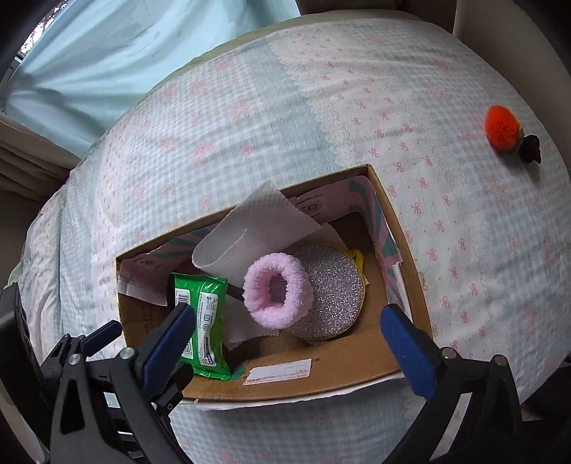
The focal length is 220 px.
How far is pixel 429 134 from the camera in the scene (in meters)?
0.23

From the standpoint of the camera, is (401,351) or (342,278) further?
(342,278)

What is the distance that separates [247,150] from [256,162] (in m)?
0.03

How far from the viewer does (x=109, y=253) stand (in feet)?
1.18

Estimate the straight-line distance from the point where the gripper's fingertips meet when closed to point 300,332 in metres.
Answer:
0.11

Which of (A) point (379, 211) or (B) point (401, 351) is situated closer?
(B) point (401, 351)

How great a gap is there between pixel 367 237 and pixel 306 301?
0.332 ft

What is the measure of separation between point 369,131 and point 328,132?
0.190 feet

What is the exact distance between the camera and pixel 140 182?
361 mm

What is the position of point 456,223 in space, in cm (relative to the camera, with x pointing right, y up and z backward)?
(20.9, 2.5, -20.9)

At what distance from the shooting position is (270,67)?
1.069 feet

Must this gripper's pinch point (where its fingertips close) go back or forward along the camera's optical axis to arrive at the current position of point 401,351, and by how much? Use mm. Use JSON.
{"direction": "back", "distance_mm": 48}

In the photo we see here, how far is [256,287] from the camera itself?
20.0 centimetres

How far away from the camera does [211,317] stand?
0.20 metres

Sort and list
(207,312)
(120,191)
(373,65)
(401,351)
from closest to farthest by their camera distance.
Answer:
(401,351), (207,312), (373,65), (120,191)

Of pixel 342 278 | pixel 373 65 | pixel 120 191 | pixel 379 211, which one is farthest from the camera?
pixel 120 191

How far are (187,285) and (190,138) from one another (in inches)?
10.92

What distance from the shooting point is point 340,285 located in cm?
22.0

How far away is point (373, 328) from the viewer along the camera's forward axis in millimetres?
206

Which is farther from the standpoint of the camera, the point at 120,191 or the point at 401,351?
the point at 120,191

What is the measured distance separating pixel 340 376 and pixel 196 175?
0.33m

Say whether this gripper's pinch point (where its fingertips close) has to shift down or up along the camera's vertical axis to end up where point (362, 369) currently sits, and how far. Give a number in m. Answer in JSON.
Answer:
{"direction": "down", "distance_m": 0.058}

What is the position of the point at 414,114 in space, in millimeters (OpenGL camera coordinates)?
(190, 191, -243)

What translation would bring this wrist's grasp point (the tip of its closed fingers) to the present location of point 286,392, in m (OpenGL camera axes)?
(-0.001, -0.076, -0.010)

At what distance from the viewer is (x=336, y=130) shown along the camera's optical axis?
271mm

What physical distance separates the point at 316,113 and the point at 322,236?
191 mm

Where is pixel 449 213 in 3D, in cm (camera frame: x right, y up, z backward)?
(20.0, 3.6, -21.4)
